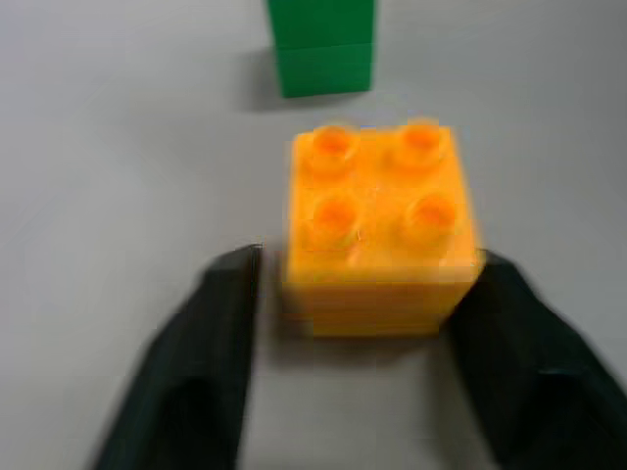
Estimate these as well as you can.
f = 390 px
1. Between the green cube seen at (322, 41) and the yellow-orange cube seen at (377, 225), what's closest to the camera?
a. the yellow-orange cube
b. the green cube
a.
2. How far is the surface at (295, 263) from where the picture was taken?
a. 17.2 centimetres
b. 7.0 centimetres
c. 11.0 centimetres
b.
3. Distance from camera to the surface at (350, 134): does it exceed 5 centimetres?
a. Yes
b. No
a.
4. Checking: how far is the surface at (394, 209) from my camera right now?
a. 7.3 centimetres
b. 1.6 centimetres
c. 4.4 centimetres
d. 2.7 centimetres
a.
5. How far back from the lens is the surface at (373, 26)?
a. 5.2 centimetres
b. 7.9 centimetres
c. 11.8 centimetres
c.
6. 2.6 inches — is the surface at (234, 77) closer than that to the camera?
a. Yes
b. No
b.
